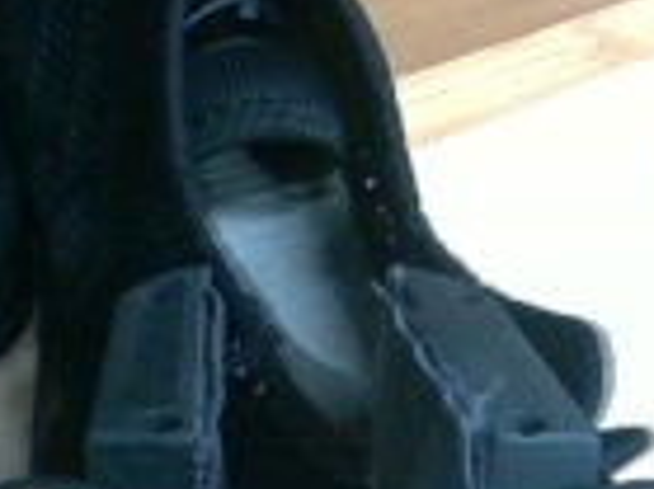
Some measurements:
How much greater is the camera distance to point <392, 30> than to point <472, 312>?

24.4 cm

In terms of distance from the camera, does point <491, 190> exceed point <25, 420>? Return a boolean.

true

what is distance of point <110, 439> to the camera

7.7 cm

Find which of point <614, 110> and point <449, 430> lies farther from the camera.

point <614, 110>

